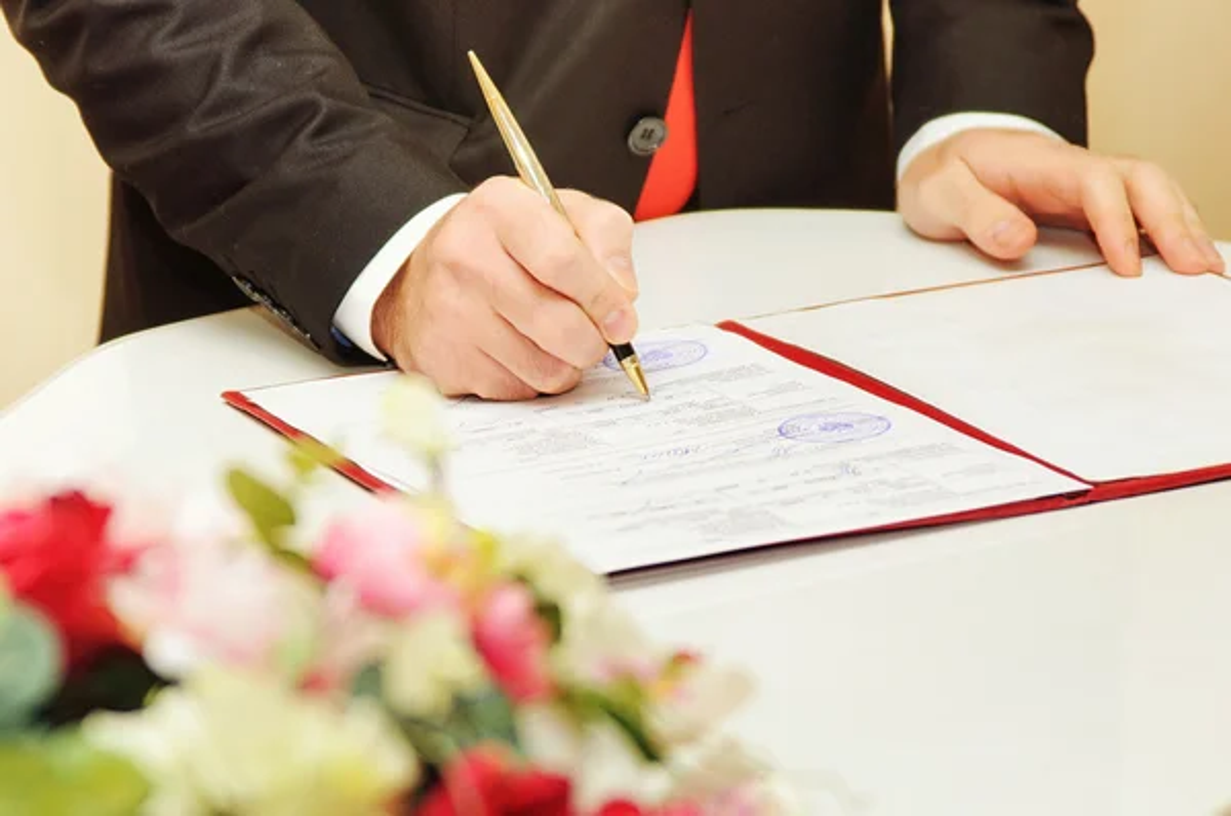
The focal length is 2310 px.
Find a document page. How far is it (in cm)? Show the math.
Position in the image: (684, 456)
Opposite edges: (247, 394), (1084, 486)
Size in pixels = sqrt((1084 - 247)**2 + (486 - 394)**2) = 842 px
Physical size ~ 28.1 cm
Distance from the camera = focal length * physical size / size in pixels = 2310 * 28.1 / 842 = 77.1 cm
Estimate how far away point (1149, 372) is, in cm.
85.8
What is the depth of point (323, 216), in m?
0.92
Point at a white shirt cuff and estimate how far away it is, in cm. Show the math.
Position in the image: (384, 273)
Opposite edges: (345, 335), (458, 193)
Size in pixels = sqrt((458 - 345)**2 + (335 - 193)**2) = 181 px
Physical size ~ 7.1 cm
Distance from the camera = focal length * physical size / size in pixels = 2310 * 7.1 / 181 = 90.6 cm
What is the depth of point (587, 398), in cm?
84.3
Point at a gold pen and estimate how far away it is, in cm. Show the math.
Position in the image: (546, 191)
Opposite edges: (468, 52), (645, 396)
Size in pixels = sqrt((645 - 468)**2 + (396 - 52)**2) = 387 px
Physical size ~ 14.2 cm
Distance from the camera = focal length * physical size / size in pixels = 2310 * 14.2 / 387 = 84.8 cm
